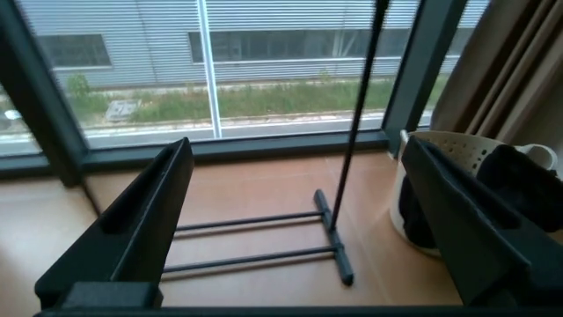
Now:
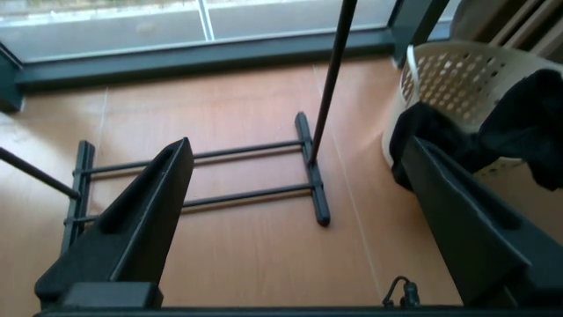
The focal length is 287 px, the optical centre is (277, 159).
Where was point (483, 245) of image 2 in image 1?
on the gripper
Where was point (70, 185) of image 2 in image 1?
hidden
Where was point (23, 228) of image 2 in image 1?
out of view
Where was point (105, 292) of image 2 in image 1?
on the gripper
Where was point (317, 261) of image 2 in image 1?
out of view
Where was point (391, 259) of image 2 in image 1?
out of view
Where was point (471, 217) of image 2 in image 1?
on the gripper
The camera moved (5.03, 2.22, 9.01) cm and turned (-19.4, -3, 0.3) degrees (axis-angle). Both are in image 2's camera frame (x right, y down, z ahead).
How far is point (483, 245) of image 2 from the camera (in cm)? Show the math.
Same point in image 1: it moves with the camera, so can't triangulate
Depth by eye ≈ 13.8 cm
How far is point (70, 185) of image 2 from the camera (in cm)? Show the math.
Same point in image 1: hidden, so can't triangulate
Depth by eye ≈ 78.1 cm
